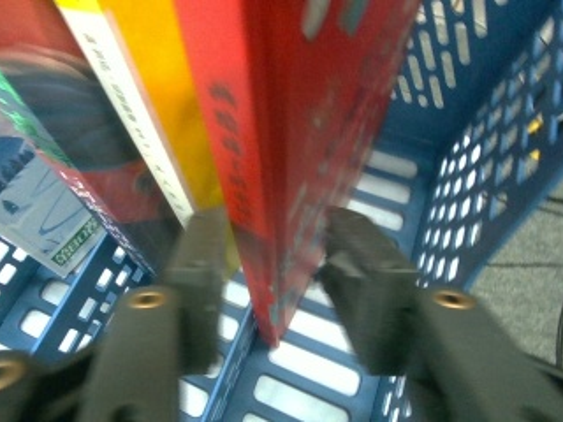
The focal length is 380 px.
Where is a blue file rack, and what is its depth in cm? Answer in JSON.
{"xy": [500, 111], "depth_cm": 19.3}
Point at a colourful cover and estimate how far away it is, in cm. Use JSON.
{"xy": [9, 37], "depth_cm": 8.6}
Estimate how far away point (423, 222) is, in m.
0.27
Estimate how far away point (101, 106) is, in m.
0.12
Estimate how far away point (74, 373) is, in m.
0.06
